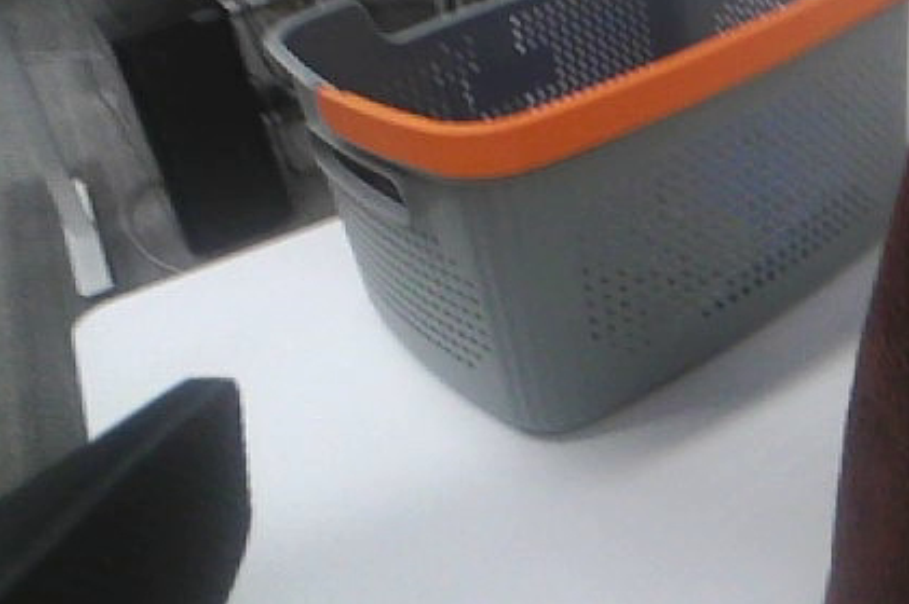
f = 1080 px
The side-to-side move that centers the gripper on the grey perforated basket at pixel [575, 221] is 1.0 centimeters to the left.
Along where the gripper points, the separation between its tips and the grey perforated basket is 28.8 centimeters.
